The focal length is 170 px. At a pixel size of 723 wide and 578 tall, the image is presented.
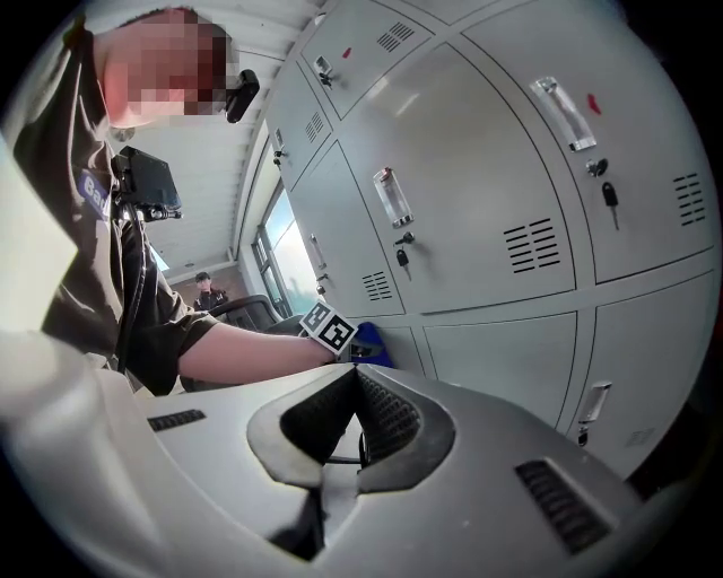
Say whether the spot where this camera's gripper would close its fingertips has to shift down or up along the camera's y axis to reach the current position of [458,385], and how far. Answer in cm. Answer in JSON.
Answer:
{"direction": "down", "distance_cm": 16.0}

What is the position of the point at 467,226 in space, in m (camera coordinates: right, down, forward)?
(0.156, -0.087, 0.218)

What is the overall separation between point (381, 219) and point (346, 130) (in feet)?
0.72

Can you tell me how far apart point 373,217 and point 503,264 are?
243 millimetres

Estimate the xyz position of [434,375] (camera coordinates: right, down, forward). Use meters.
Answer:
(0.168, 0.202, 0.342)

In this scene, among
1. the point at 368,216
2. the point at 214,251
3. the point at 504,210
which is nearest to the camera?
the point at 504,210

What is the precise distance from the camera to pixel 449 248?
0.813 ft

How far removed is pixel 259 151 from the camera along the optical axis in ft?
4.79

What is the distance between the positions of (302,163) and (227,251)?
4.22m

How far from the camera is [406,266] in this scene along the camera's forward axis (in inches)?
12.26

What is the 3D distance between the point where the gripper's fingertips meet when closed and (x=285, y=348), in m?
0.23

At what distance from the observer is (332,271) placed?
0.48m

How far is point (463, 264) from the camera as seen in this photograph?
0.783 feet

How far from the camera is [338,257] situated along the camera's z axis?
446 millimetres

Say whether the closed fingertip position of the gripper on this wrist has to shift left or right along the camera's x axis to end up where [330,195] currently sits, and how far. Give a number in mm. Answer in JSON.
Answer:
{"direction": "left", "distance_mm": 66}

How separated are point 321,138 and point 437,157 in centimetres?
31.1

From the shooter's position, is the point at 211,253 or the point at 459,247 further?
the point at 211,253

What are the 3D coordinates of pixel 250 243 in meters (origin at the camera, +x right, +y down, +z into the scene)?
(-2.510, -0.981, 3.461)

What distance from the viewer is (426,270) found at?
0.29 metres

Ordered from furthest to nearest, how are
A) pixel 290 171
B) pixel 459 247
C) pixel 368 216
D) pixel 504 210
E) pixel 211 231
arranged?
pixel 211 231 → pixel 290 171 → pixel 368 216 → pixel 459 247 → pixel 504 210

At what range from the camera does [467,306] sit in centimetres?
25.2

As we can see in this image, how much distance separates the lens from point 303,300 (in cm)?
270.3

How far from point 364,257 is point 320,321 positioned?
0.558 feet

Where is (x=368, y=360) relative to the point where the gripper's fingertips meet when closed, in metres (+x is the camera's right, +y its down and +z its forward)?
(0.029, 0.128, 0.287)

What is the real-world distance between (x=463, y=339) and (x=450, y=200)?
236 millimetres

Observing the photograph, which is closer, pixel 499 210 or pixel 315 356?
pixel 499 210

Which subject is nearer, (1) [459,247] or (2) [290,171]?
(1) [459,247]
